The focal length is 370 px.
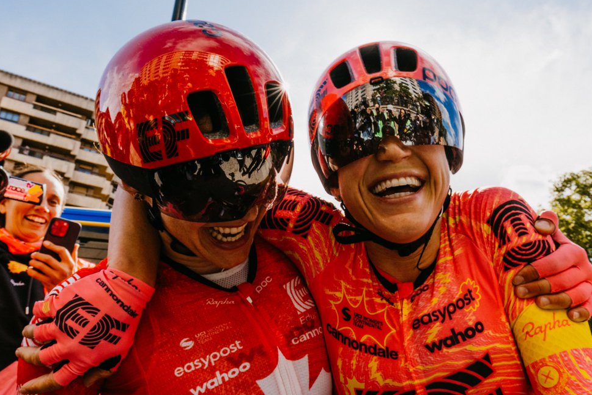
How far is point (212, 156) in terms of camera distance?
169 centimetres

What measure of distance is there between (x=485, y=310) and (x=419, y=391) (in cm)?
47

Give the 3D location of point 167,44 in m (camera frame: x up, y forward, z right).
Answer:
(0.74, 1.83, -0.62)

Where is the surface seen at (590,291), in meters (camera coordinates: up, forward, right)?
(-0.40, 1.57, 1.26)

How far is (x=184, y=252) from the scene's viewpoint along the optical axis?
6.56ft

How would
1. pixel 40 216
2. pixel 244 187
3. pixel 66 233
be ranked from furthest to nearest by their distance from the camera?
pixel 40 216 → pixel 66 233 → pixel 244 187

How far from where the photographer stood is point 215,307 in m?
1.93

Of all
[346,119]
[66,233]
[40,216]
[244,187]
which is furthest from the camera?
[40,216]

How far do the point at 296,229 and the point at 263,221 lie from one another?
9.0 inches

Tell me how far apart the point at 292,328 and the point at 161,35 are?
5.37 ft

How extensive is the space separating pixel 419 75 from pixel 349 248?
41.9 inches

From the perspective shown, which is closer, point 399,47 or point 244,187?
point 244,187

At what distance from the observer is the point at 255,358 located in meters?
1.83

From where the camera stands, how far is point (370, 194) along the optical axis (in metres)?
1.97

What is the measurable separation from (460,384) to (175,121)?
5.63 ft

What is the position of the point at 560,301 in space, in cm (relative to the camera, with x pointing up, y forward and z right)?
(-42, 148, 107)

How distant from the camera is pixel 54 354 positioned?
5.13 feet

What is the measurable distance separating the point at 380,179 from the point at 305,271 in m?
0.68

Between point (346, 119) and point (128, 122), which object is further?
point (346, 119)

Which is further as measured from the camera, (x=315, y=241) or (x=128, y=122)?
(x=315, y=241)

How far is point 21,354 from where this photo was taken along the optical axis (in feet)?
5.63

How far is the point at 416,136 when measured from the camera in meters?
1.93

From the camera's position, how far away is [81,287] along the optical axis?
1.67 m
